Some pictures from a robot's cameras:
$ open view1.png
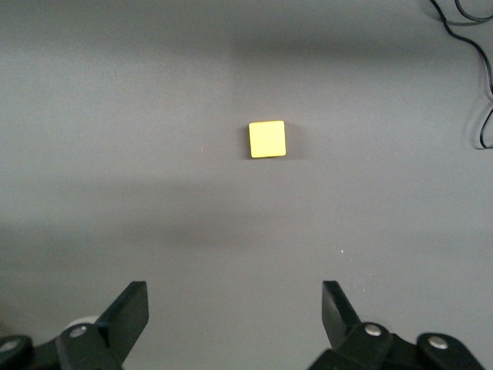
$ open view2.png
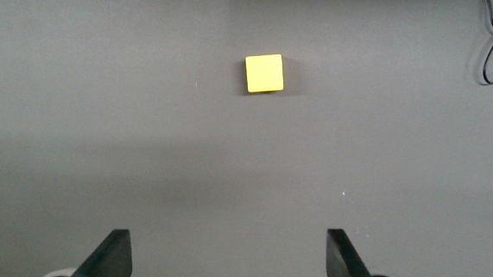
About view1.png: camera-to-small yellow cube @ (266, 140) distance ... 0.43 meters
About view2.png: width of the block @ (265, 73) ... 0.05 meters
